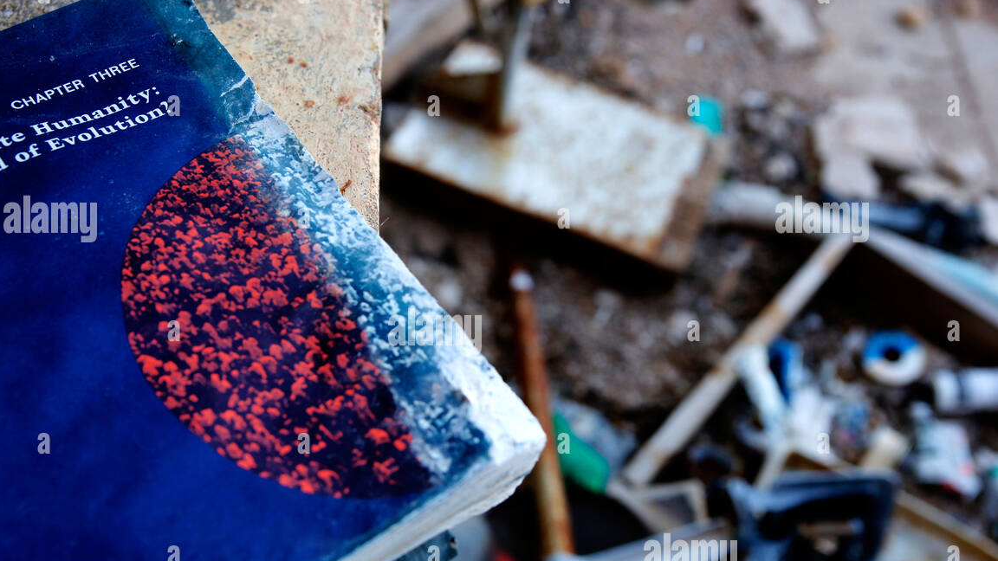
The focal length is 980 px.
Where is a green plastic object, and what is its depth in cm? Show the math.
Position in the image: (580, 457)
Edges: (552, 414), (602, 491)
Size in the image = √((602 − 552)² + (491 − 414)²) = 92 px
Actual size ≈ 9.2 cm
Distance = focal length × actual size ÷ size in the image = 980 × 9.2 ÷ 92 = 98.0 cm
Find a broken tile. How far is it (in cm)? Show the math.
Position in the image: (872, 132)
Edges: (814, 120), (926, 145)
Size in the image = √((926 − 814)² + (145 − 120)²) = 115 px
Actual size ≈ 15.6 cm
Distance = focal length × actual size ÷ size in the image = 980 × 15.6 ÷ 115 = 132.9 cm
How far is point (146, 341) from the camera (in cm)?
42.6
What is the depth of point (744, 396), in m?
1.07
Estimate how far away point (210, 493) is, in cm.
40.9
